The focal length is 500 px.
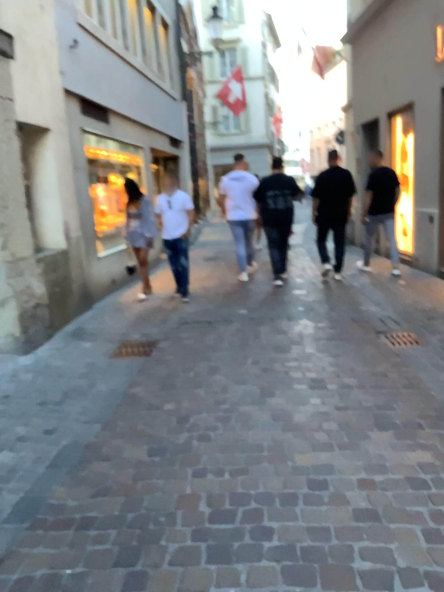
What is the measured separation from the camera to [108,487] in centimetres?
234

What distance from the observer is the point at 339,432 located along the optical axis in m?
2.71

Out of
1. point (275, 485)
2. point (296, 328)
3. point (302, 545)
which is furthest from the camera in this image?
point (296, 328)

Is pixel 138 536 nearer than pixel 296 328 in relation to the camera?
Yes

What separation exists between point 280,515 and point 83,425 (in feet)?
4.87

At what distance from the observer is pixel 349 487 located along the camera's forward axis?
2.19 m

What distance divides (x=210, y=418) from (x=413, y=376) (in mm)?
1648

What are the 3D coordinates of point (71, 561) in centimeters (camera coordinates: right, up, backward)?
(-55, -101, -184)

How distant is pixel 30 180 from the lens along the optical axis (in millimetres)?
4570

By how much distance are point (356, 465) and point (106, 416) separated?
5.15ft

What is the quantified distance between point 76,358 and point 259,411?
6.34 ft

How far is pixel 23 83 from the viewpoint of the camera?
4.41m

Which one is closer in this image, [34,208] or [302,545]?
[302,545]

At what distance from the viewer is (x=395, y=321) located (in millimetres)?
4527

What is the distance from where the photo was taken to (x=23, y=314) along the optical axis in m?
4.55

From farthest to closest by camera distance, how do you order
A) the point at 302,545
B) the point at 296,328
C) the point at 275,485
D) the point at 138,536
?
the point at 296,328 > the point at 275,485 > the point at 138,536 > the point at 302,545

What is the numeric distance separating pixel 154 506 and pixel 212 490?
0.27 m

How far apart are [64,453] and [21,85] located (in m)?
3.28

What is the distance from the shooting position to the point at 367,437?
2.65 metres

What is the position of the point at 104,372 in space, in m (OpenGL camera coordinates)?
(-0.92, -0.65, -3.93)

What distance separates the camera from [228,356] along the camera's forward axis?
4.01 m

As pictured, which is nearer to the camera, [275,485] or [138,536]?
[138,536]

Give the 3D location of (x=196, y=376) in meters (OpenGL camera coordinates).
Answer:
(-0.18, -0.64, -3.65)
